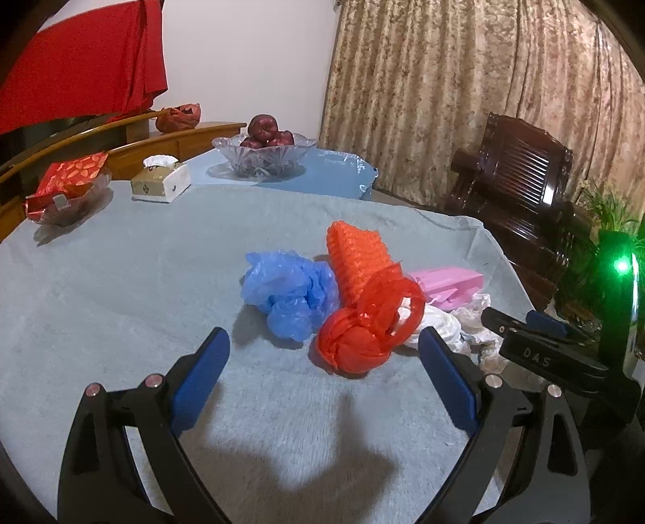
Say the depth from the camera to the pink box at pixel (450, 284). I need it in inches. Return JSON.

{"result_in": 8.9}

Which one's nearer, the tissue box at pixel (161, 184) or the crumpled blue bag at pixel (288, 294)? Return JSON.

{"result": "crumpled blue bag"}

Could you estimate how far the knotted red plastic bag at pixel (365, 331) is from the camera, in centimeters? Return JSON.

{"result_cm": 15.6}

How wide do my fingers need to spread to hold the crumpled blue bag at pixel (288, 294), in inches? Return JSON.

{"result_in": 3.2}

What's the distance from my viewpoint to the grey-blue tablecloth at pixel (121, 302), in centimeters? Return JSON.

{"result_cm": 19.6}

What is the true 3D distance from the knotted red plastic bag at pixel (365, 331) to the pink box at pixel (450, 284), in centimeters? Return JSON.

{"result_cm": 12.4}

